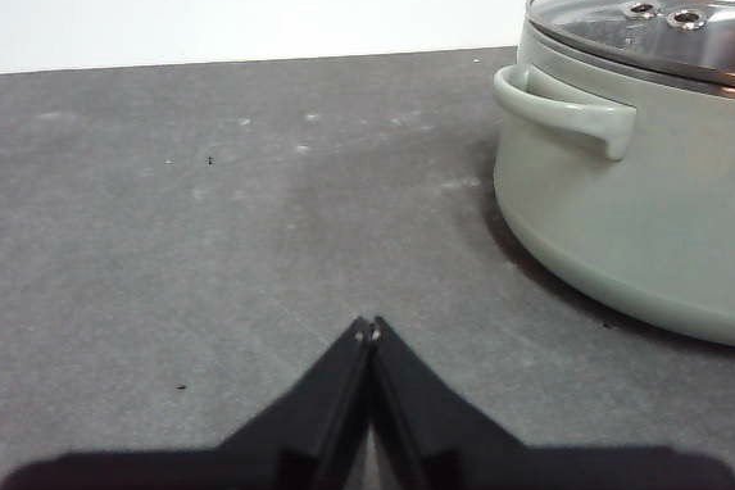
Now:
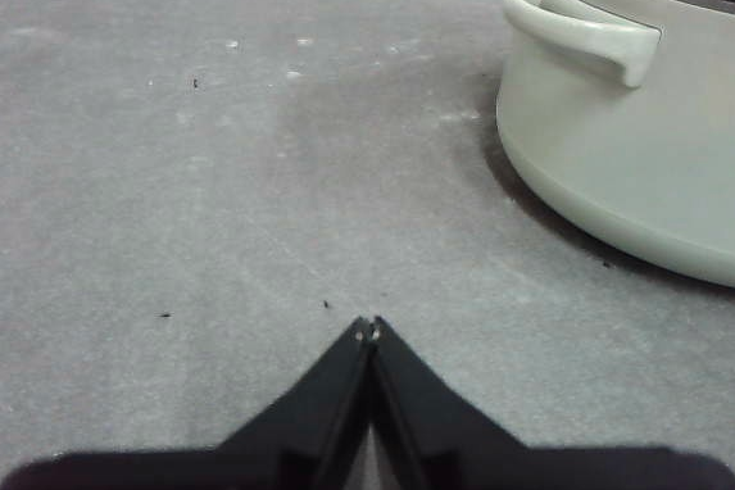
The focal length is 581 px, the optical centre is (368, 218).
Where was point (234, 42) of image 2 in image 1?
[246, 120]
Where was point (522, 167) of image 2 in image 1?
[520, 233]
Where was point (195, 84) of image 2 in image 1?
[210, 160]
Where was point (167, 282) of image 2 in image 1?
[183, 354]
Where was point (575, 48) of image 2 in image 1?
[558, 126]
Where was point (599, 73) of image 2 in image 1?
[583, 147]
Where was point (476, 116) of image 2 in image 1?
[476, 182]
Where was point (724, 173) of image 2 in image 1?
[708, 237]
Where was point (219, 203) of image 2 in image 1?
[233, 275]
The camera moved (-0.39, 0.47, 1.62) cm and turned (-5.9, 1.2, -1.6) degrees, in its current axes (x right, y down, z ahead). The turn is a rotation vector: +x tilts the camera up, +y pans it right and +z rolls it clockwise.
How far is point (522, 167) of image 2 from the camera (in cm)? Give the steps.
Match in image 1: (520, 233)
Lens distortion: small
With the camera's turn undone = (520, 233) rotated by (5.9, -1.2, 1.6) degrees = (508, 177)
Shift in x = 508 − 522 = -14 px
Pixels from centre = 508 − 368 = 140 px
Depth = (focal length × move right − pixels from centre × move ahead) ÷ shift = (581 × (-0.39) − 140 × 1.62) ÷ (-14) = (-226.59 − 226.8) ÷ (-14) = -453.39 ÷ (-14) = 32.4 cm
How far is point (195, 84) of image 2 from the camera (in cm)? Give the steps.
Match in image 1: (210, 160)
Lens distortion: small
With the camera's turn undone = (210, 160) rotated by (5.9, -1.2, 1.6) degrees = (197, 93)
Shift in y = 93 − 84 = 9 px, too small to triangulate
Estimated depth ≈ 46.0 cm
